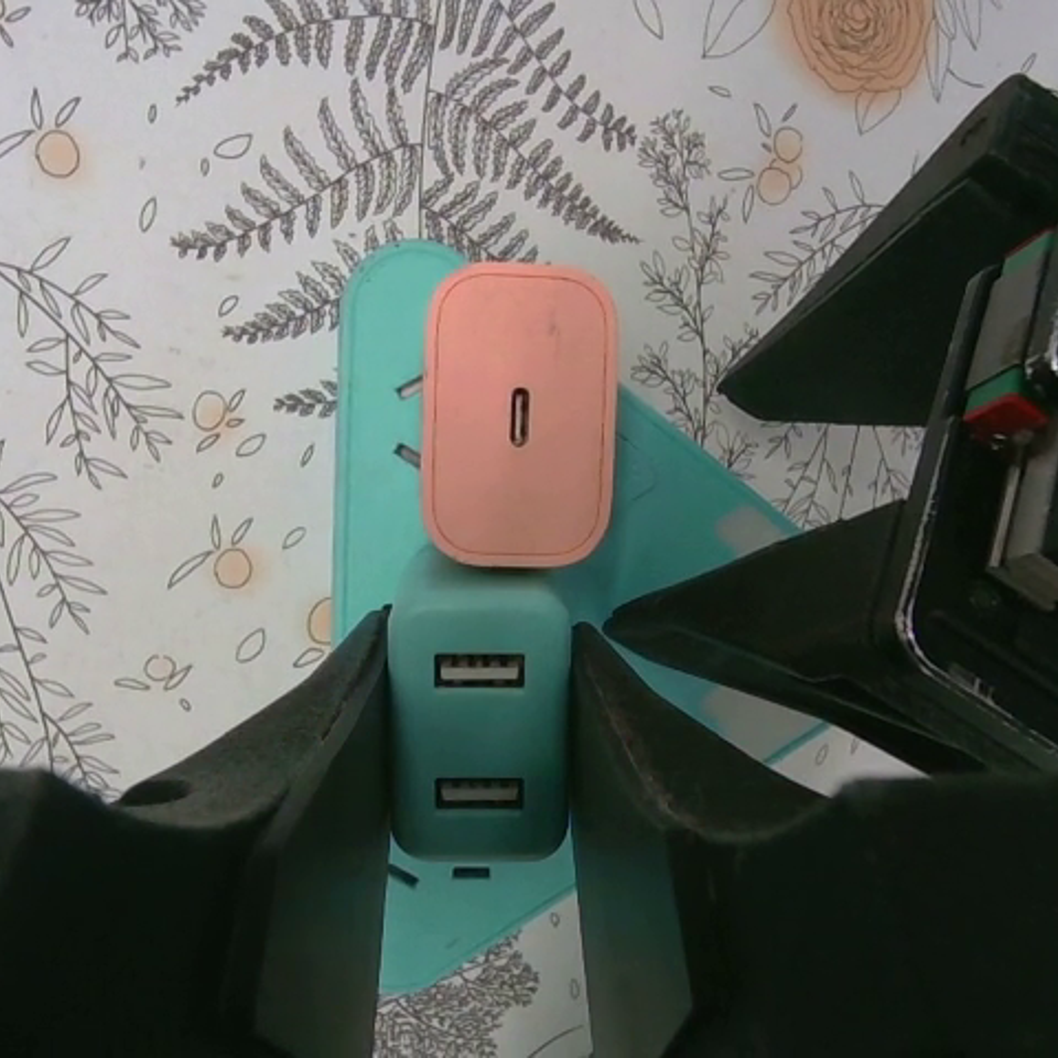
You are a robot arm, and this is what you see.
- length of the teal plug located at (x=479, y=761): 4 centimetres
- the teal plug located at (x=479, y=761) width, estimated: 2 centimetres
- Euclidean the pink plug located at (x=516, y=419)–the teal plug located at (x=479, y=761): 5 centimetres
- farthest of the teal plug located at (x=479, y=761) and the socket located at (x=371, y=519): the socket
